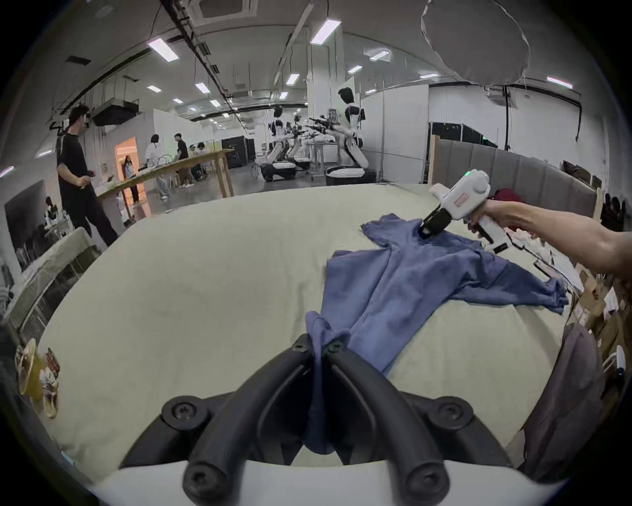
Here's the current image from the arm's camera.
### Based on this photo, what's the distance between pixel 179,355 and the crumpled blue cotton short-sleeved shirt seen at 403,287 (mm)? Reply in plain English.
The distance separating pixel 179,355 and the crumpled blue cotton short-sleeved shirt seen at 403,287 is roughly 347 millimeters.

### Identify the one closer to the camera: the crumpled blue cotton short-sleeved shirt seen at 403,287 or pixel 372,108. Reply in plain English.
For the crumpled blue cotton short-sleeved shirt seen at 403,287 versus pixel 372,108, closer to the camera is the crumpled blue cotton short-sleeved shirt seen at 403,287.

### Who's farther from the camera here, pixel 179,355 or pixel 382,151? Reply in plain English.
In terms of distance to the camera, between pixel 179,355 and pixel 382,151 the larger belongs to pixel 382,151.

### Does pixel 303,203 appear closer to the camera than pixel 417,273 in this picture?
Nope.

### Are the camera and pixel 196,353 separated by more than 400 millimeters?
Nope.

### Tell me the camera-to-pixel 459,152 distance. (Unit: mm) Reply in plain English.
In this image, the depth of pixel 459,152 is roughly 829 millimeters.

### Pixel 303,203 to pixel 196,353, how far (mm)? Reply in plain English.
Pixel 303,203 and pixel 196,353 are 640 millimeters apart.

